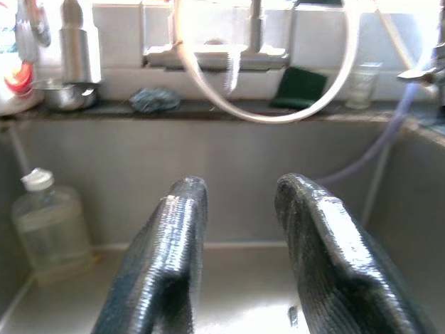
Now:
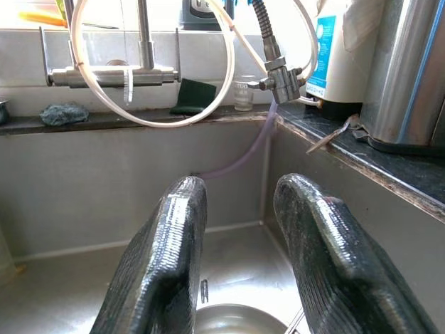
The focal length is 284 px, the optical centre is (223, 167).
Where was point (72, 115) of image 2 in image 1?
[163, 101]
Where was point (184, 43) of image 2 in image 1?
[296, 22]
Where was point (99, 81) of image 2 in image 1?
[199, 64]
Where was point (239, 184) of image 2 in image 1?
[340, 196]
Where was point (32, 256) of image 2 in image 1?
[109, 246]
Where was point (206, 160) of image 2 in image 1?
[305, 165]
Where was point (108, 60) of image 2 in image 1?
[207, 39]
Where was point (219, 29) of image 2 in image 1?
[340, 5]
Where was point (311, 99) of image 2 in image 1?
out of view
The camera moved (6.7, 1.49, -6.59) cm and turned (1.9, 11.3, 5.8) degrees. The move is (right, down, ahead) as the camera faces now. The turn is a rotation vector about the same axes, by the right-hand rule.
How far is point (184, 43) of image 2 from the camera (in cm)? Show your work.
In image 1: (296, 22)
Lens distortion: small
Corrected for the turn = (296, 22) rotated by (-1.9, -11.3, -5.8) degrees = (224, 34)
Shift in x = 224 - 184 = 40 px
Pixels from centre = 224 - 223 = 1 px
Depth = (focal length * move right - pixels from centre * move ahead) / shift = (284 * 6.7 - 1 * (-6.59)) / 40 = (1902.8 - (-6.59)) / 40 = 1909.39 / 40 = 47.7 cm
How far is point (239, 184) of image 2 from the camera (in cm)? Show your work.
In image 1: (340, 196)
Lens distortion: small
Corrected for the turn = (340, 196) rotated by (-1.9, -11.3, -5.8) degrees = (282, 195)
Shift in x = 282 - 239 = 43 px
Pixels from centre = 282 - 223 = 59 px
Depth = (focal length * move right - pixels from centre * move ahead) / shift = (284 * 6.7 - 59 * (-6.59)) / 43 = (1902.8 - (-388.81)) / 43 = 2291.61 / 43 = 53.3 cm
